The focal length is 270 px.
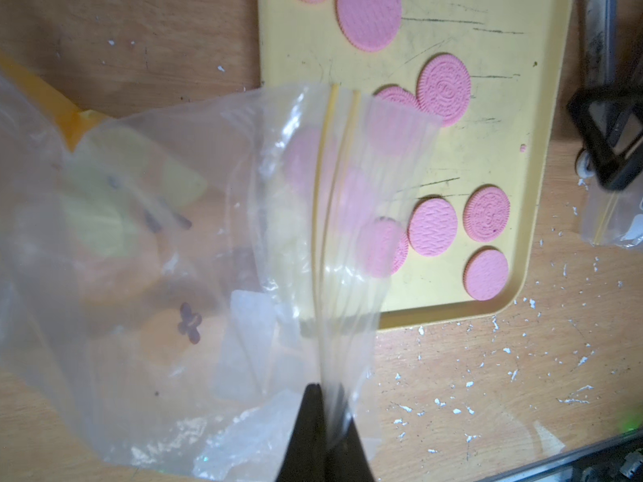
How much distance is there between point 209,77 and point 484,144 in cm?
20.2

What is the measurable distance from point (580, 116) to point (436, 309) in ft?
0.605

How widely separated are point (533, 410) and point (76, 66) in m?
0.478

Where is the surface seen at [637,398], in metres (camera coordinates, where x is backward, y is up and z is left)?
(-0.359, -0.196, -0.419)

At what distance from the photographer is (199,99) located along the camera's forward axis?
156mm

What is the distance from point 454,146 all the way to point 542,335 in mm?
217

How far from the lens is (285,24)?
0.160 m

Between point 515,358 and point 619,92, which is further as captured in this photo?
point 515,358

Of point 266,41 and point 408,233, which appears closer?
point 266,41

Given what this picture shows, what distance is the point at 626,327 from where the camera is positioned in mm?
318

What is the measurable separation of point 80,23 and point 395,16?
6.97 inches

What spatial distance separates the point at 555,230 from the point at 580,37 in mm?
149

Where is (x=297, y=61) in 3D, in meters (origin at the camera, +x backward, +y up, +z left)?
(-0.165, 0.102, 0.015)

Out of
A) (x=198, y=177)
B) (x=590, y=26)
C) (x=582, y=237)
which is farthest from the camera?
(x=582, y=237)

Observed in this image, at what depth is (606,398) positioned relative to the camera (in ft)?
1.108

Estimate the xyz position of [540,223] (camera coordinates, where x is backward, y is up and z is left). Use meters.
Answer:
(-0.250, 0.015, -0.200)

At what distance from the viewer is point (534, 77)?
21.5 cm

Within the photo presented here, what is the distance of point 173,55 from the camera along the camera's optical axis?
150 millimetres

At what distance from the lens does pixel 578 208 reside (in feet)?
0.851

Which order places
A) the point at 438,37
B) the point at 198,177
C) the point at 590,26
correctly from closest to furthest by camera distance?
the point at 198,177
the point at 438,37
the point at 590,26

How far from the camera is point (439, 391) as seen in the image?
0.258 meters

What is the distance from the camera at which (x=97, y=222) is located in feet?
0.467
